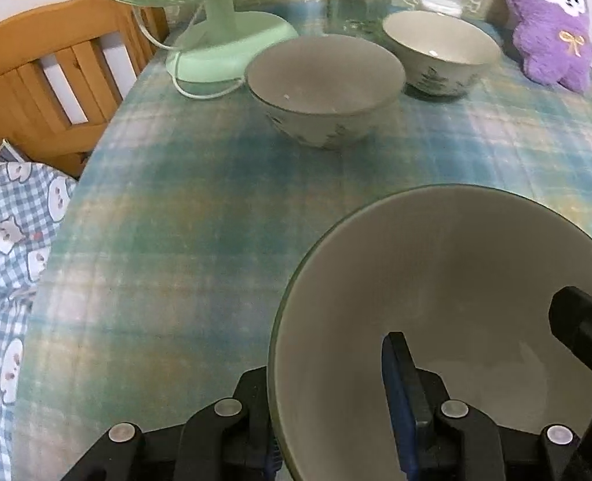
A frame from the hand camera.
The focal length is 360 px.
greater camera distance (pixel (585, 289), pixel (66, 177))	pixel (66, 177)
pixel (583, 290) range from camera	95 millimetres
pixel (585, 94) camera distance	356 millimetres
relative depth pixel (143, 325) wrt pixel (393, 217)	123 millimetres
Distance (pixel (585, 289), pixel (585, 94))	467 millimetres
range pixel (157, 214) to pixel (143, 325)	94 millimetres
